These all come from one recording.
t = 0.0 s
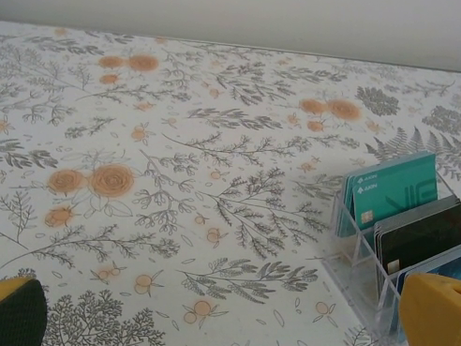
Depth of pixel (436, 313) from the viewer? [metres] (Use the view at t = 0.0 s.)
0.083m
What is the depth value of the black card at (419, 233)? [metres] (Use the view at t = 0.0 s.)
0.275m
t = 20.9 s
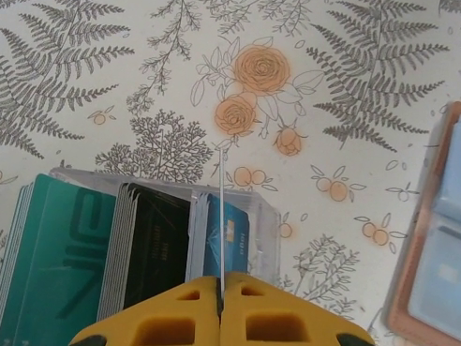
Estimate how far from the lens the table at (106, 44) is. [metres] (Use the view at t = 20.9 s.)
0.257m
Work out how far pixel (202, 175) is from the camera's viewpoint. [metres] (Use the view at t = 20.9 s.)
0.235m
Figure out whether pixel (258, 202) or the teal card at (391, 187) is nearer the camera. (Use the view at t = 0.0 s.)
the teal card at (391, 187)
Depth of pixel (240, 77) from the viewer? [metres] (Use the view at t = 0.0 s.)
0.481m
